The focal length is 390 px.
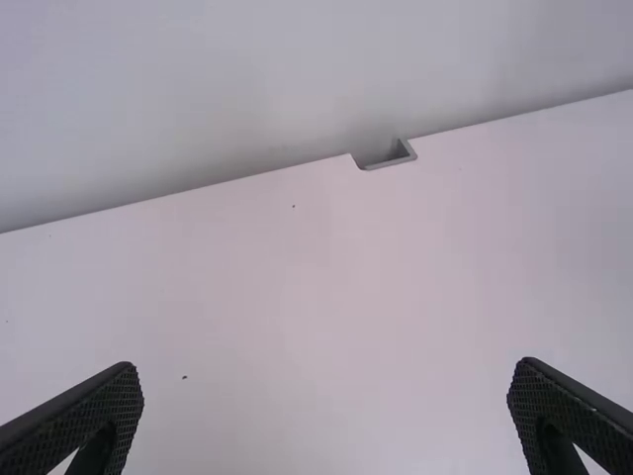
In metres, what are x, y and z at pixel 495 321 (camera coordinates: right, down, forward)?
(0.133, 0.063, 0.302)

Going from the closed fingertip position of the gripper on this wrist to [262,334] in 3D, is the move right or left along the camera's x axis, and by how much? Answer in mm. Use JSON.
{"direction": "left", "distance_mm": 48}

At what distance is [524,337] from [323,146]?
26.8cm

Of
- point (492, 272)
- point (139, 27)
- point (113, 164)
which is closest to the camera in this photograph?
point (139, 27)

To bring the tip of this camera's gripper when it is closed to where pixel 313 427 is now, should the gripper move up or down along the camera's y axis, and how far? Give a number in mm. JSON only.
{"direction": "down", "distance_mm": 89}

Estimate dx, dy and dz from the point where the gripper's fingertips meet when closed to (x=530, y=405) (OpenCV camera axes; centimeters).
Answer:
(4.6, 0.2, -0.9)

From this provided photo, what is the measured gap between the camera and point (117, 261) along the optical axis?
1.085 feet

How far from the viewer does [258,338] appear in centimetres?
29.2

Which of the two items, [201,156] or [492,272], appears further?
[201,156]

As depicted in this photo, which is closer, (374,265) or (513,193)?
(374,265)

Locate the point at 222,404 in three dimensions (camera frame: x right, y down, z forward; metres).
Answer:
(-0.071, 0.112, 0.264)

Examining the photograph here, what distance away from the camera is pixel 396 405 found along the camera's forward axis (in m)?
0.265

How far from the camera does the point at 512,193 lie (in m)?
0.382

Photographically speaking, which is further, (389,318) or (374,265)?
(374,265)

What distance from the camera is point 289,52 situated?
12.91 inches

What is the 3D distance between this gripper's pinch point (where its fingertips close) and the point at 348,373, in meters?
0.193

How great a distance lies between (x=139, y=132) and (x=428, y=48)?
0.280m

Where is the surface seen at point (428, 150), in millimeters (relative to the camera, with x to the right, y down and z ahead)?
(113, -98, 419)

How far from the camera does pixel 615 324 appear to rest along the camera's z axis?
30.1 cm

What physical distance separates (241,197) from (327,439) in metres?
0.228

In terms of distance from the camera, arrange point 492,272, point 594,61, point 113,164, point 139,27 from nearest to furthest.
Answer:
1. point 139,27
2. point 492,272
3. point 113,164
4. point 594,61

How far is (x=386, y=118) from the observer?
1.379ft

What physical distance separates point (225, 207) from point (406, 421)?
24.1cm

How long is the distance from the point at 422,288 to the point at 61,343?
28.3 centimetres

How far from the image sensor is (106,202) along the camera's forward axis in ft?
1.266

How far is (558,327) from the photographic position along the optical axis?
29.9cm

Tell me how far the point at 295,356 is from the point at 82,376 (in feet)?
0.501
